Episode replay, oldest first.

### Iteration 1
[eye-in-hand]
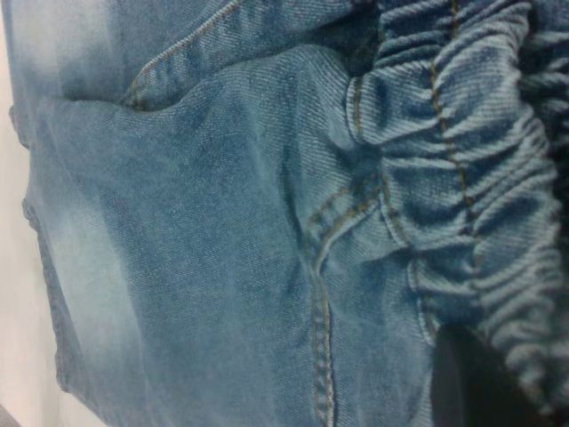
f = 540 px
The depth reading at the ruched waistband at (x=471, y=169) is 110 millimetres.

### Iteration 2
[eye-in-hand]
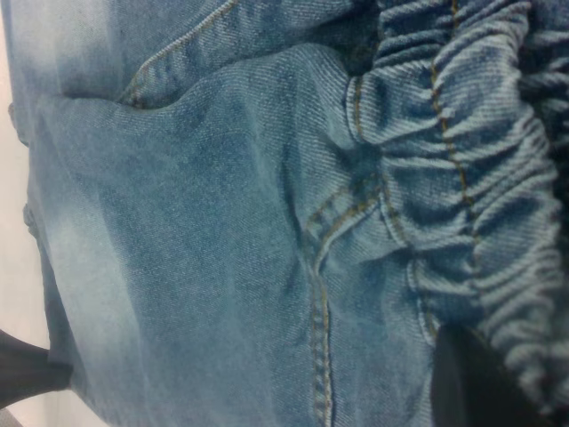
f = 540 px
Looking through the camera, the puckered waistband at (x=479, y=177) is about 110 millimetres away.
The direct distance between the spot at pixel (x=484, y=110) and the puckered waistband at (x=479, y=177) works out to 14 millimetres.

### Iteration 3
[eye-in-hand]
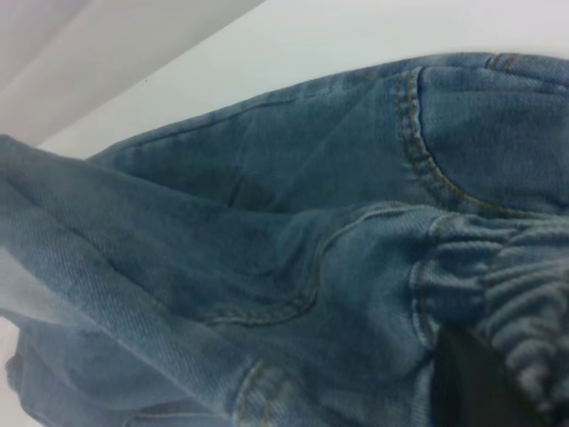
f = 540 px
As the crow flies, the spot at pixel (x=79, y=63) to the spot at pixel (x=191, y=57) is 167 millimetres.
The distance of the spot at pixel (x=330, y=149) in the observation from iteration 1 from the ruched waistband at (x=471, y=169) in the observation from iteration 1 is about 38 millimetres.
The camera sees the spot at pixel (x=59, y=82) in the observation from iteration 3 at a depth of 539 millimetres.
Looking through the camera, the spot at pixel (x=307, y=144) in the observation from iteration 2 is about 142 millimetres away.
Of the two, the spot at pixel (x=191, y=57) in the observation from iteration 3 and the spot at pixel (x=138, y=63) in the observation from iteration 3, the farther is the spot at pixel (x=138, y=63) in the observation from iteration 3.
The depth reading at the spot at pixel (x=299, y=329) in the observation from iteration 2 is 193 millimetres.
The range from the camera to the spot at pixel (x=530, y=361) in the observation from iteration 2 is 101 millimetres.
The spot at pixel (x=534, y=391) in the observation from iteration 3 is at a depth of 93 millimetres.
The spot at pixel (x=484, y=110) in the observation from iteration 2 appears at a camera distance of 105 millimetres.
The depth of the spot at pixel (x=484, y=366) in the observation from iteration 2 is 101 millimetres.
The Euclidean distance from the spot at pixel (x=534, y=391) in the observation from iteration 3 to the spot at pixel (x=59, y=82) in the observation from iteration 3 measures 543 millimetres.
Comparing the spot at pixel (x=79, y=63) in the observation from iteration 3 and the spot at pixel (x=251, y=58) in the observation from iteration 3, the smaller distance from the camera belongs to the spot at pixel (x=251, y=58) in the observation from iteration 3.
